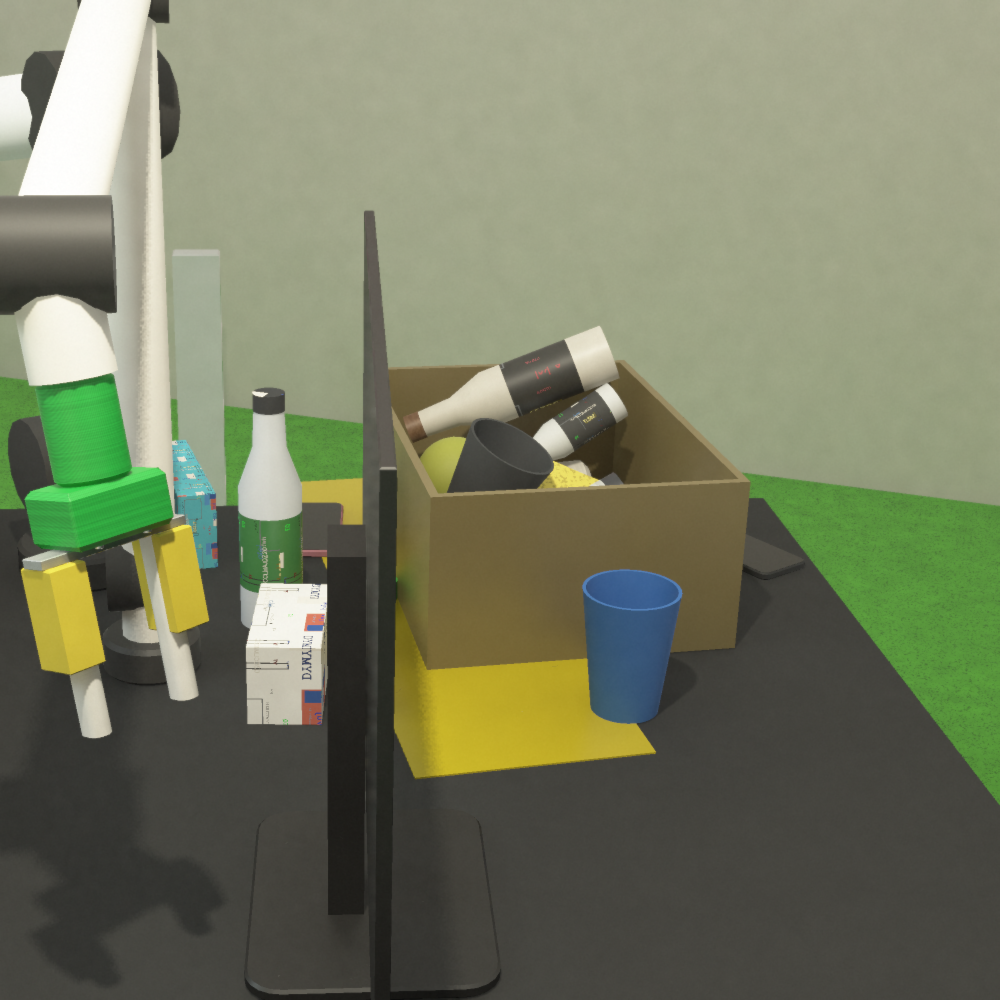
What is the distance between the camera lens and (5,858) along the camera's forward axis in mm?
1216

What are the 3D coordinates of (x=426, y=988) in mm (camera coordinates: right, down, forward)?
(-48, 319, 1079)

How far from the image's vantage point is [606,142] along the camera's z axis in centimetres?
453.3

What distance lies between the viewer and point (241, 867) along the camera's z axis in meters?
1.216

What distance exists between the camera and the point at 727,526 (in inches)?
60.49

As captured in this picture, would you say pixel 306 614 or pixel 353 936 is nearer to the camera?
pixel 353 936

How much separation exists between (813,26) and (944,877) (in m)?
3.428

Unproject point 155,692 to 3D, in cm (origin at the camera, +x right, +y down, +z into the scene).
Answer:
(-30.5, 17.0, 146.4)

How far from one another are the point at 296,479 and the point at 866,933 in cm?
67.8

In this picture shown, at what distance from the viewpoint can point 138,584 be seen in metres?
1.447

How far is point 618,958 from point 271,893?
24.8cm

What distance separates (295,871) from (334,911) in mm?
61

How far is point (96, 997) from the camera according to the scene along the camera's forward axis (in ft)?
3.520

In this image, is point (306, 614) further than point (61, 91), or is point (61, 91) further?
point (306, 614)

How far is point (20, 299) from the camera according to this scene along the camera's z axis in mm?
915

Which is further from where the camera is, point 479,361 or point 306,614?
point 479,361

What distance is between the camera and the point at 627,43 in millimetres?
4427
